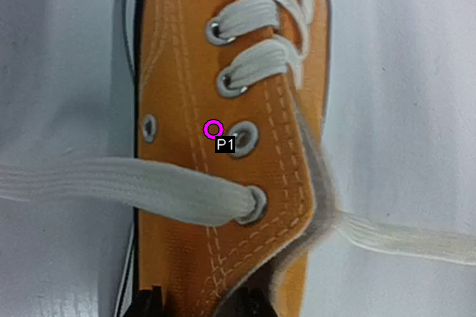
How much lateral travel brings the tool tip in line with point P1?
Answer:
right by 2 mm
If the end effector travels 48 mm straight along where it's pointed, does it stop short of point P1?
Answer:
no
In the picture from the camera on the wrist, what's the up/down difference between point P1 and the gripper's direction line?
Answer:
up by 43 mm
